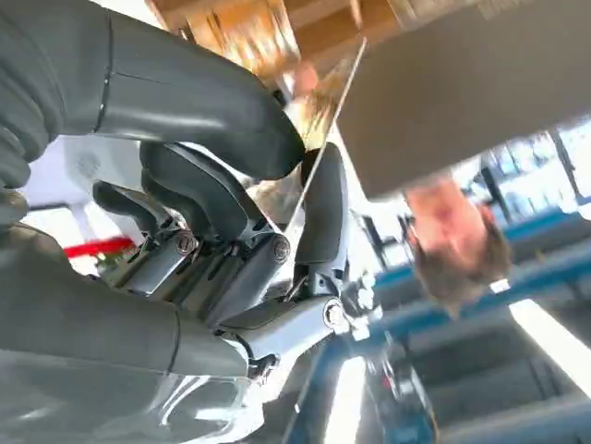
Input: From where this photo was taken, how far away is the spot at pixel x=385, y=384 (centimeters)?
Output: 230.3 centimeters
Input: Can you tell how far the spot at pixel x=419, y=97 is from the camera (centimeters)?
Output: 34.0 centimeters
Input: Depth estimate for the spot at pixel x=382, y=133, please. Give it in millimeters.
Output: 344 millimeters
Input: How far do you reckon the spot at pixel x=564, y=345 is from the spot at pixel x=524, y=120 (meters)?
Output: 2.982 meters
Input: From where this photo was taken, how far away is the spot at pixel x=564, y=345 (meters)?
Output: 2.629 meters
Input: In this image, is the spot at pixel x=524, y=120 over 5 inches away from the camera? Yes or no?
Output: Yes
